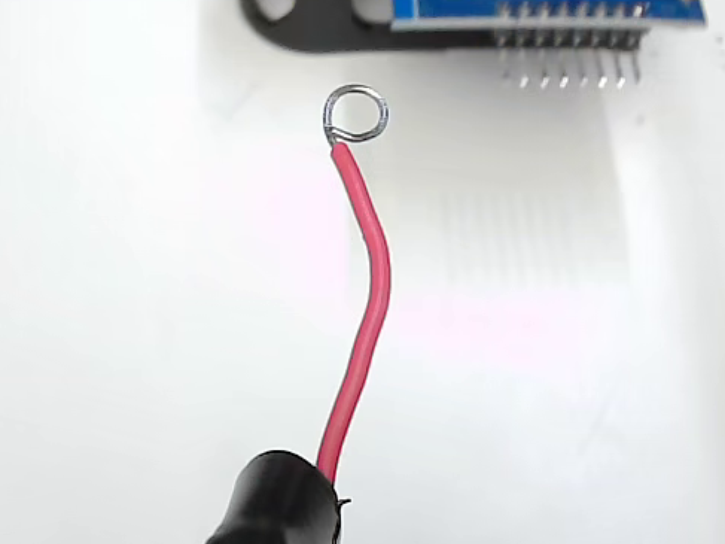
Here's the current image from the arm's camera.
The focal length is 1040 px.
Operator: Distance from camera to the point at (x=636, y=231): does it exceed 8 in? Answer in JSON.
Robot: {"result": true}
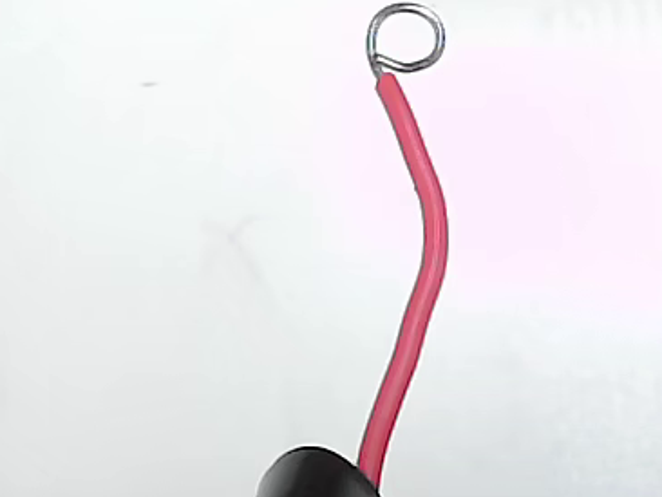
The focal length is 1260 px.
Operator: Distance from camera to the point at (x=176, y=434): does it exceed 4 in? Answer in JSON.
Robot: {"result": true}
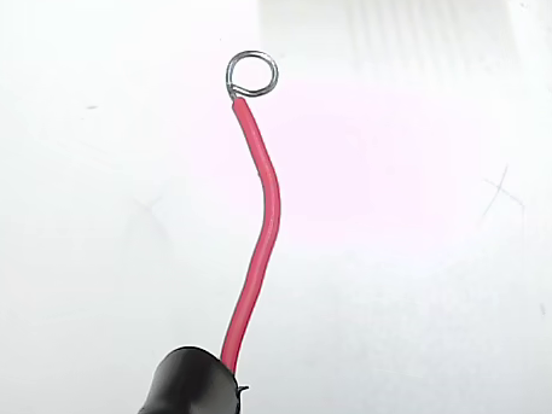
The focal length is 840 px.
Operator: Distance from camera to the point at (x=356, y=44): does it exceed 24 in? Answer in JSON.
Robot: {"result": false}
